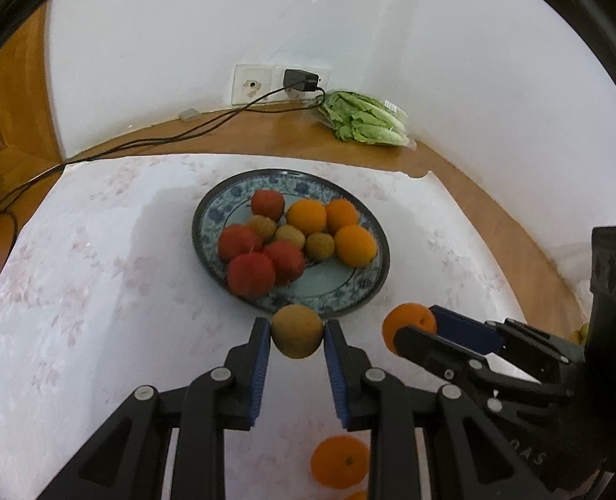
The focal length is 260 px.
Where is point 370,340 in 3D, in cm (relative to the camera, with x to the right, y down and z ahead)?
(4.9, 7.0, 18.6)

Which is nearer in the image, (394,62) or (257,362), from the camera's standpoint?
(257,362)

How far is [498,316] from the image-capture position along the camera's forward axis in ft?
0.777

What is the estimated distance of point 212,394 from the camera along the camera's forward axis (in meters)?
0.065

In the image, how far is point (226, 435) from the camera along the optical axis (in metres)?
0.116

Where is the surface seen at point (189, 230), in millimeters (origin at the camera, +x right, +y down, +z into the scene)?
(-106, -19, 211)

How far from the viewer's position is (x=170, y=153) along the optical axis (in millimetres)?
297

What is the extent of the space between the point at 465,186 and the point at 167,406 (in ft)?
2.052

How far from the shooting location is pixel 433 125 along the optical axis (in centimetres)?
55.8

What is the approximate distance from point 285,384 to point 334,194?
20.0 cm

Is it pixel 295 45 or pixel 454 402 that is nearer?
pixel 454 402

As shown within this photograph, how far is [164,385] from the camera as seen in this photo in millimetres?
125

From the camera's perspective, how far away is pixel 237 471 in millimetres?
103

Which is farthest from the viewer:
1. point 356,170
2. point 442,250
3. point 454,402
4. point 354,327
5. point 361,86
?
point 361,86

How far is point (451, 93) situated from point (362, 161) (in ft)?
1.235

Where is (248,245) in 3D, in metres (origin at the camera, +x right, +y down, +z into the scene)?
(-0.042, -0.004, 0.176)

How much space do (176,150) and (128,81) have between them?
162mm

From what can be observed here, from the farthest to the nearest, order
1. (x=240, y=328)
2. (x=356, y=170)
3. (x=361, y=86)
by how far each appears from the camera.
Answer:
(x=361, y=86) > (x=356, y=170) > (x=240, y=328)

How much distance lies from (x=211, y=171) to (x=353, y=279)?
0.210 m

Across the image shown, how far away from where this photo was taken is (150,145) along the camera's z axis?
0.301 meters

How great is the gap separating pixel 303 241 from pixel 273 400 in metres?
0.124

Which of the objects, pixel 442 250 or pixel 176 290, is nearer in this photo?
pixel 176 290

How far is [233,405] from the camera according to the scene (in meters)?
0.066
